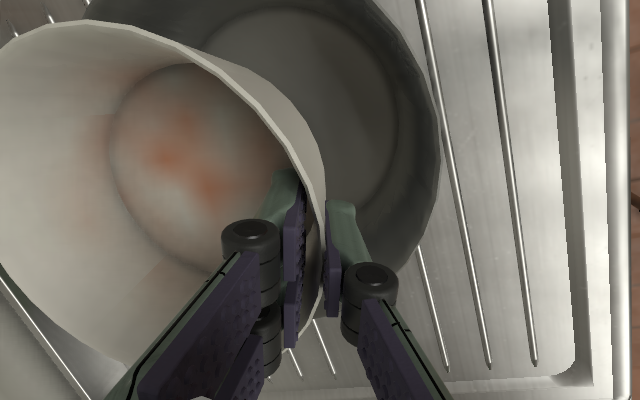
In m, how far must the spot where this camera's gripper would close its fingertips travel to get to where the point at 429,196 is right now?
0.087

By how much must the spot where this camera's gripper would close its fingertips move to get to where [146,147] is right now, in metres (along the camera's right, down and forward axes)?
(-0.085, -0.041, 0.046)

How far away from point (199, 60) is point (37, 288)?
13.1 centimetres

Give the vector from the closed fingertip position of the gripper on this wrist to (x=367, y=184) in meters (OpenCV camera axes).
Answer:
(0.042, -0.028, 0.161)

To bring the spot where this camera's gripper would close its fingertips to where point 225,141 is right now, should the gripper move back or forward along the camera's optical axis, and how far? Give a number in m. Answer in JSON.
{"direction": "forward", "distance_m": 0.037}

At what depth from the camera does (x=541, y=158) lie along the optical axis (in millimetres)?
294

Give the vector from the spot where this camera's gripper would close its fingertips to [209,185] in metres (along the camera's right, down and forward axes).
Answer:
(-0.054, -0.022, 0.048)

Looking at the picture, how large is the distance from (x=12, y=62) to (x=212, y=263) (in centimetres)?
12.4

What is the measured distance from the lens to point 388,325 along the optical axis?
0.265 ft

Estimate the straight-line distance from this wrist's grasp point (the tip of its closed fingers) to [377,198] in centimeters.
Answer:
16.1

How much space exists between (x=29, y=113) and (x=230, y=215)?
0.299 ft

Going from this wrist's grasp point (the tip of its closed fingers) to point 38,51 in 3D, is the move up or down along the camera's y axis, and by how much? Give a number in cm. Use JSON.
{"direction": "up", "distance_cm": 6.2}

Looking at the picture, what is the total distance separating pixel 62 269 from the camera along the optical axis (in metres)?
0.163

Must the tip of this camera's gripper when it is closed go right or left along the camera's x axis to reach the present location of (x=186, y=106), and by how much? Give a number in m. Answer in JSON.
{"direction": "left", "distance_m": 0.060}

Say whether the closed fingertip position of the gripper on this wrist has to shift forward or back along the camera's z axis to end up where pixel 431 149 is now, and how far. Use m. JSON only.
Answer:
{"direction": "forward", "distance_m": 0.054}

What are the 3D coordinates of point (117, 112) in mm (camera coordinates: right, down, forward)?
(-99, -43, 173)

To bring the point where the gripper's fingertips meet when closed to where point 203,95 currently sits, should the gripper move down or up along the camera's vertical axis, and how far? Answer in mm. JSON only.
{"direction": "up", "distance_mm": 62}

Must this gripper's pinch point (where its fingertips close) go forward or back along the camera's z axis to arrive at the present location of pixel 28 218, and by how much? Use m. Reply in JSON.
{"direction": "forward", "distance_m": 0.022}

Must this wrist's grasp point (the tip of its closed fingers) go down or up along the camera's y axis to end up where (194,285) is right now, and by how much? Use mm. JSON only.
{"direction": "down", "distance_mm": 32}

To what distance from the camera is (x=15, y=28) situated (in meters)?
0.335
